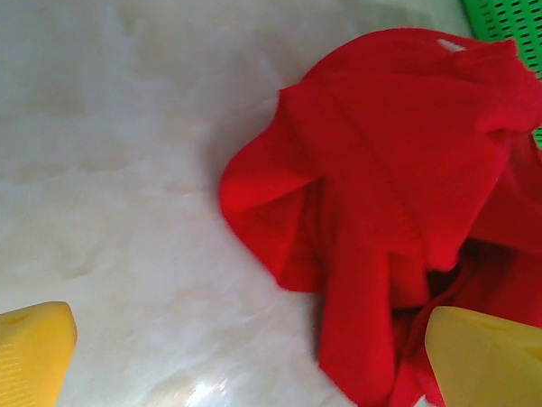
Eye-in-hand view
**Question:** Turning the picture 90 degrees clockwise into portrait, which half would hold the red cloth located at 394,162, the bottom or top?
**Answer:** bottom

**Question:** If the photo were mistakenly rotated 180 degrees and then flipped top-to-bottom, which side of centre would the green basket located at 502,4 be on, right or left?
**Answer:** left

